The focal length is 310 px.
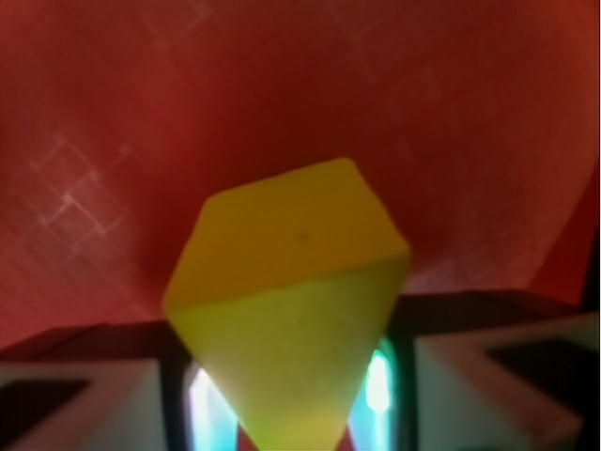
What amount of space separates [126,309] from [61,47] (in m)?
0.056

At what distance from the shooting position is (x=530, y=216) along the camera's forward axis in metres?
0.064

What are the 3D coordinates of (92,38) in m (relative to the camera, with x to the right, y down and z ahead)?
(-0.030, -0.030, 0.046)

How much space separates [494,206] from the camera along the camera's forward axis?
63mm

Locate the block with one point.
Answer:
(290, 282)

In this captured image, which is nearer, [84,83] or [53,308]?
[84,83]

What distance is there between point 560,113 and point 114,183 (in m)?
0.086

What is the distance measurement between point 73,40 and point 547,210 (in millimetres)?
96

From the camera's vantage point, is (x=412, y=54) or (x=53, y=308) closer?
(x=412, y=54)

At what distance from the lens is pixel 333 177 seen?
53 mm

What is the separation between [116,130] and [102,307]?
0.044m

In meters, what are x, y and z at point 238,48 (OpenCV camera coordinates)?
(-0.007, -0.029, 0.048)

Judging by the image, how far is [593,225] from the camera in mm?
63

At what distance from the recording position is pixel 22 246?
0.209 feet

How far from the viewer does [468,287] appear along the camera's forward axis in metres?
0.073

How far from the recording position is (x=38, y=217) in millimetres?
61

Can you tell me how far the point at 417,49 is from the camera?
0.049 metres

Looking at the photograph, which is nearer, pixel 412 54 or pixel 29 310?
pixel 412 54
